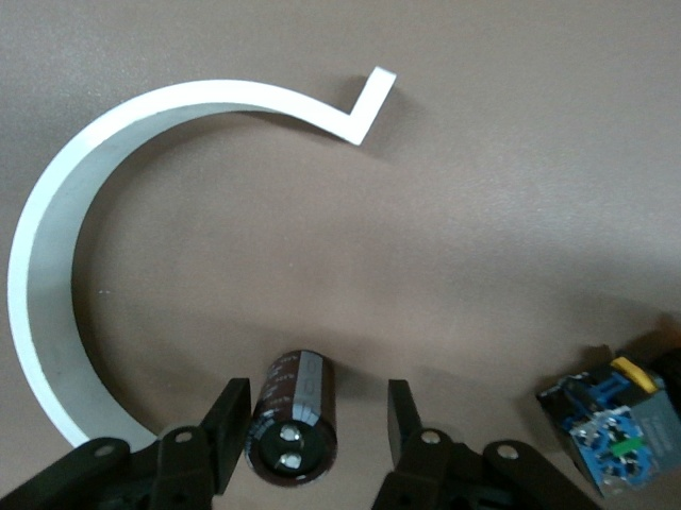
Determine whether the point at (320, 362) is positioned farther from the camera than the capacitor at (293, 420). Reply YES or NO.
YES
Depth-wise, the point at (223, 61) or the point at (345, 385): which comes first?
point at (223, 61)
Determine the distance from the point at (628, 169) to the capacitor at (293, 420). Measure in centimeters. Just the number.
15.6
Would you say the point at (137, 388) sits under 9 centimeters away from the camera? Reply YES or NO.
NO
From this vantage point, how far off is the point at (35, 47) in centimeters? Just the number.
14.6
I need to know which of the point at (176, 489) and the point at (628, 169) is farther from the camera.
point at (628, 169)
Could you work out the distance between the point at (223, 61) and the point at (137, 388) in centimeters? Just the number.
13.3
